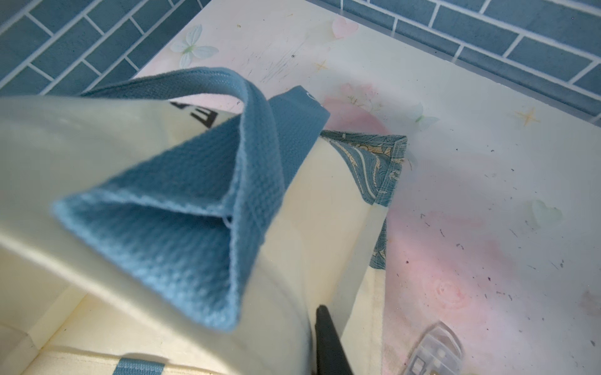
Give the 3D distance separating the spot at x=209, y=25 and the spot at x=369, y=114. Roughly is fine. Reply in plain English.
The 3D distance between the spot at x=209, y=25 and the spot at x=369, y=114 comes to 416 mm.
Estimate the distance between the camera and the spot at x=289, y=309. Roughly is fine. Reply in plain English.
In this image, the depth of the spot at x=289, y=309 is roughly 97 mm.
What's the 3D distance the spot at x=449, y=42 to the spot at x=289, y=309? Roughly is fine. Reply in plain English.
From the spot at x=449, y=42 to the spot at x=289, y=309 it is 485 mm.
Tell me how far into the scene the spot at x=364, y=55 sits, measured from the camera. Roughly is fine. Reply in plain English.
The camera is separated from the spot at x=364, y=55 by 394 mm.
Can you measure the spot at x=245, y=28 to the spot at x=364, y=55? Roughly is fine. Reply in plain English.
Going straight from the spot at x=245, y=28 to the spot at x=364, y=55 covers 264 mm.
Could you estimate how far the spot at x=449, y=42 is from the camera? Roughly is fine. Reply in plain English.
Relative to the camera, the spot at x=449, y=42 sits at a depth of 371 mm.
